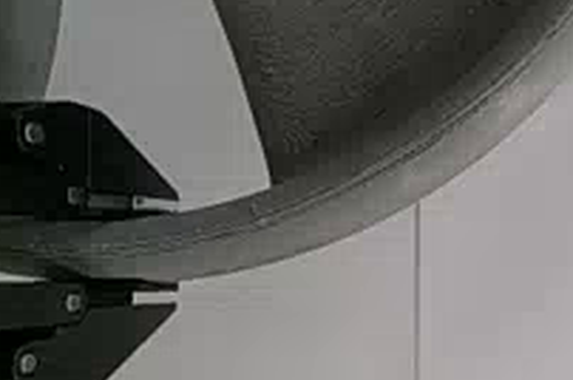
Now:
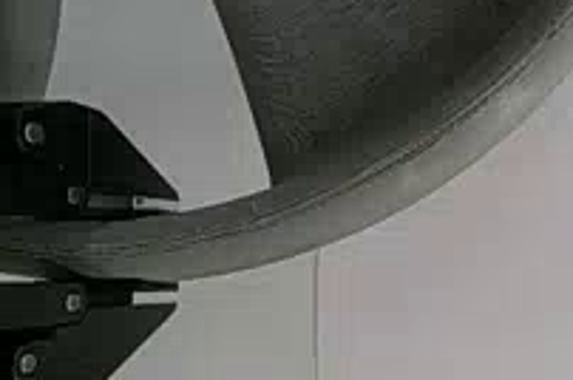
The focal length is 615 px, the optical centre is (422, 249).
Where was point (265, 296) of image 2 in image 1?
[365, 300]
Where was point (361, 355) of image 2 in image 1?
[462, 359]
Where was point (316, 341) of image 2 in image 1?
[416, 345]
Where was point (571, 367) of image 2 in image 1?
out of view
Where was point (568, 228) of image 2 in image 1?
out of view
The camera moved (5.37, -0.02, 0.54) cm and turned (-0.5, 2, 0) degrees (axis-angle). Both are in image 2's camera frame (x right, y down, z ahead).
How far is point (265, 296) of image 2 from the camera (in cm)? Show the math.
Same point in image 1: (365, 300)
Lens distortion: small
Corrected for the turn = (365, 300) rotated by (0.5, -2, 0) degrees = (343, 295)
Disparity in x = 343 - 265 = 78 px
Pixels from centre = 343 - 422 = -79 px
Depth = (focal length * move right - pixels from centre * move ahead) / disparity = (615 * 5.37 - (-79) * 0.54) / 78 = (3302.55 - (-42.66)) / 78 = 3345.21 / 78 = 42.9 cm
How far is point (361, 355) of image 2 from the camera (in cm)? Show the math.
Same point in image 1: (462, 359)
Lens distortion: small
Corrected for the turn = (462, 359) rotated by (0.5, -2, 0) degrees = (440, 353)
Disparity in x = 440 - 361 = 79 px
Pixels from centre = 440 - 422 = 18 px
Depth = (focal length * move right - pixels from centre * move ahead) / disparity = (615 * 5.37 - 18 * 0.54) / 79 = (3302.55 - 9.72) / 79 = 3292.83 / 79 = 41.7 cm
